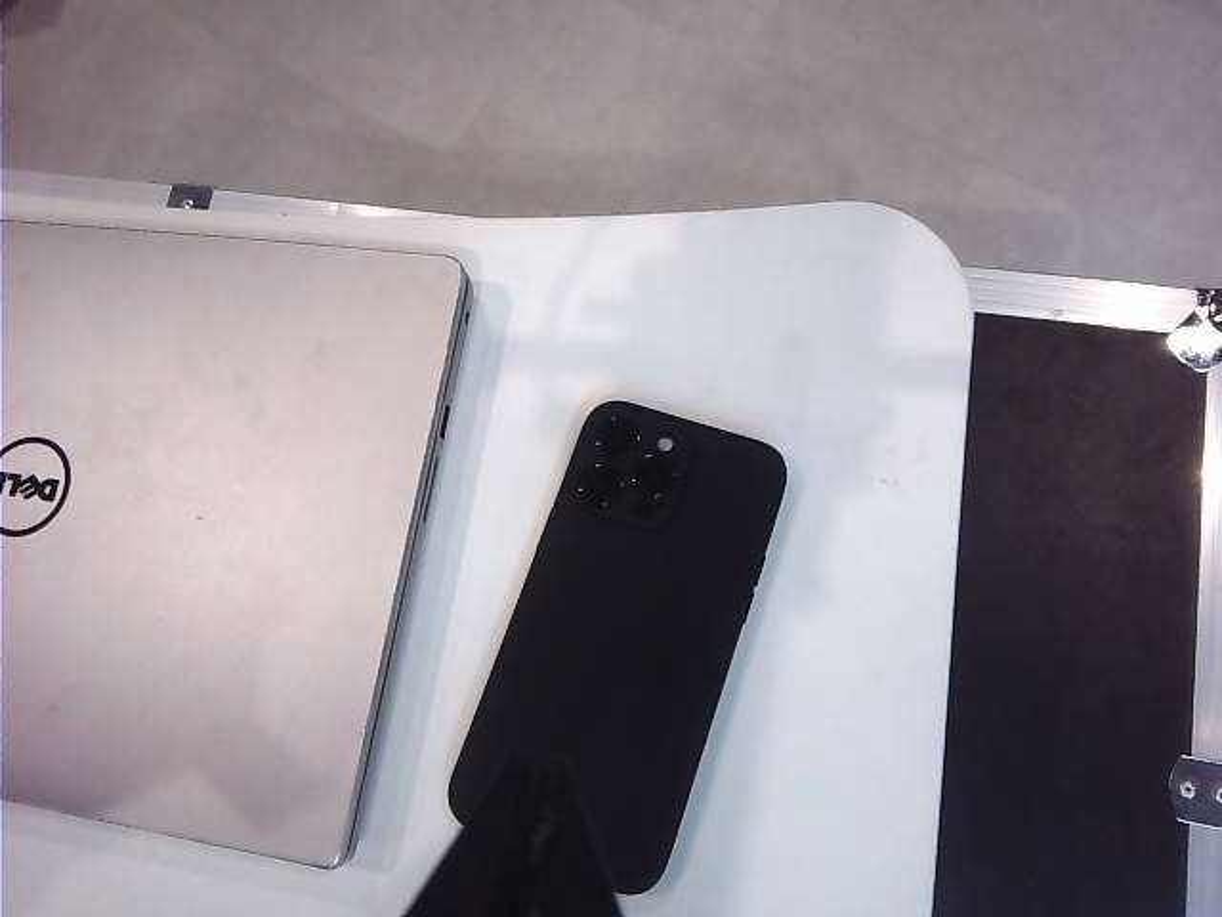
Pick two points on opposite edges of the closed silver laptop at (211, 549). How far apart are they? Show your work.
Real size ~ 22.9 cm
Edges: (187, 838), (237, 240)
Size in the image = sqrt((237 - 187)**2 + (838 - 240)**2) = 600 px
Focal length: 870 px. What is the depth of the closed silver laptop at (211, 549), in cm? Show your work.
Distance from the camera = focal length * real size / size in the image = 870 * 22.9 / 600 = 33.2 cm
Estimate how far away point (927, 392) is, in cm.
32.4
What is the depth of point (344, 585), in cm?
31.7
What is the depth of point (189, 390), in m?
0.35
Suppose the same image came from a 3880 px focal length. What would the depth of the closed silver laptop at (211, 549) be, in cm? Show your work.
Distance from the camera = focal length * real size / size in the image = 3880 * 22.9 / 600 = 148.1 cm
